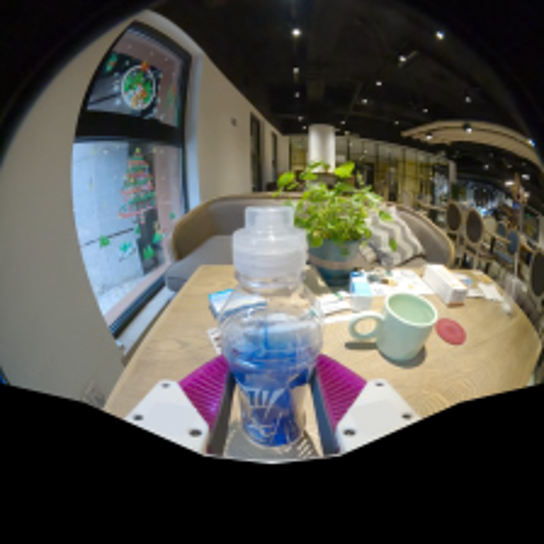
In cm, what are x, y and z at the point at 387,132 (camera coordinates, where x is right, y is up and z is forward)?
(320.6, 389.4, 431.6)

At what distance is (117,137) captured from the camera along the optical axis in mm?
686

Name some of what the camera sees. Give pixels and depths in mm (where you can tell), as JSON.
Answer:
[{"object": "poster-hung window", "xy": [127, 171]}, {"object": "potted green plant", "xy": [329, 214], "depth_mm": 450}, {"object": "clear plastic water bottle", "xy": [268, 329]}, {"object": "paler cup", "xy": [365, 324]}, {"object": "pale wooden bench", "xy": [171, 329], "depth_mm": 370}, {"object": "mint-green mug", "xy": [406, 324], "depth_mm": 256}]

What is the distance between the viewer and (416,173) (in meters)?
4.832

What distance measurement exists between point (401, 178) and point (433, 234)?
5.375 meters

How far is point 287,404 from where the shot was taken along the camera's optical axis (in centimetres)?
11.0

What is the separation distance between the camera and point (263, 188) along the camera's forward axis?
4.524 metres

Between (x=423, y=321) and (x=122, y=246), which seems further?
(x=122, y=246)

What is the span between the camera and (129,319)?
944 millimetres

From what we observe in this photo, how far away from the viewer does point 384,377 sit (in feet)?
0.842

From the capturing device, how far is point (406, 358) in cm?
27.6

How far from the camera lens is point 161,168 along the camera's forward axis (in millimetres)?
1220

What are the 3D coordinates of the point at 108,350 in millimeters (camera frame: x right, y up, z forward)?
(-665, -323, 604)

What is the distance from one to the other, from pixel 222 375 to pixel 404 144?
678.6cm

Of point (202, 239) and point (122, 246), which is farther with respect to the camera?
point (202, 239)

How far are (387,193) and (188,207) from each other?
18.872 feet

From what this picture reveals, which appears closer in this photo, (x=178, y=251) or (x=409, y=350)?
(x=409, y=350)

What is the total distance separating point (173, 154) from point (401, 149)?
6.293 metres
